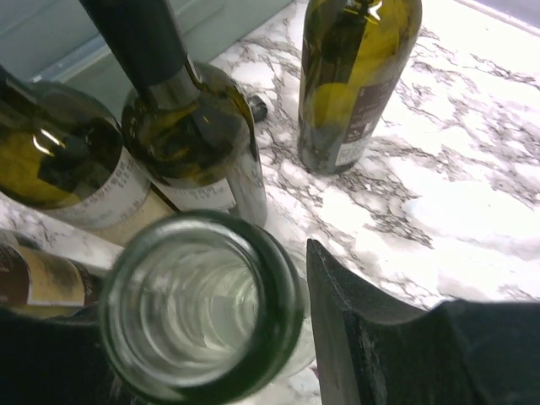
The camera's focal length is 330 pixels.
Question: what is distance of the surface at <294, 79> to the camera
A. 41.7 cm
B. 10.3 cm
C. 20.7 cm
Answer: A. 41.7 cm

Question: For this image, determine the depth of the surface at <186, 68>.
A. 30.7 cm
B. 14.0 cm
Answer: B. 14.0 cm

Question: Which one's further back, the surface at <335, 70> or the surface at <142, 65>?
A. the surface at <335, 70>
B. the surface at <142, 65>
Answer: A. the surface at <335, 70>

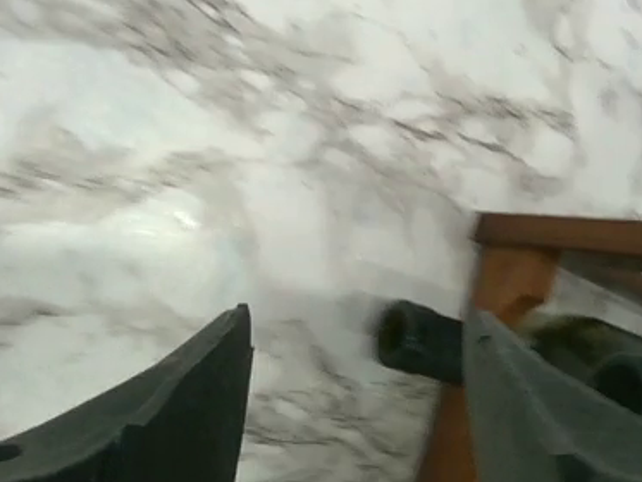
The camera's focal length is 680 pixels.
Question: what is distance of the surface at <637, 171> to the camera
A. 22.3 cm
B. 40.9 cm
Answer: B. 40.9 cm

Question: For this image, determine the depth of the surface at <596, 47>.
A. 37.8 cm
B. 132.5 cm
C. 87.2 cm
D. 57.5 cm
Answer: A. 37.8 cm

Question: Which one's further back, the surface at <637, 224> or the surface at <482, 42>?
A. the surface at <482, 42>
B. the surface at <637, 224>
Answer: A. the surface at <482, 42>

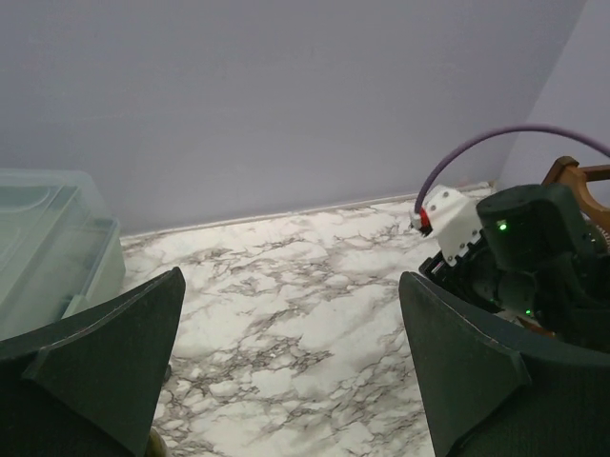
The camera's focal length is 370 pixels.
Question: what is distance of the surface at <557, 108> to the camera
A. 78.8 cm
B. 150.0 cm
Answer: A. 78.8 cm

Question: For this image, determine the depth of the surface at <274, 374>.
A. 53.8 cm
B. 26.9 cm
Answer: A. 53.8 cm

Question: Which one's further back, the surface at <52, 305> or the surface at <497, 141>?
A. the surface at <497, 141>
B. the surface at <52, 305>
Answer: A. the surface at <497, 141>

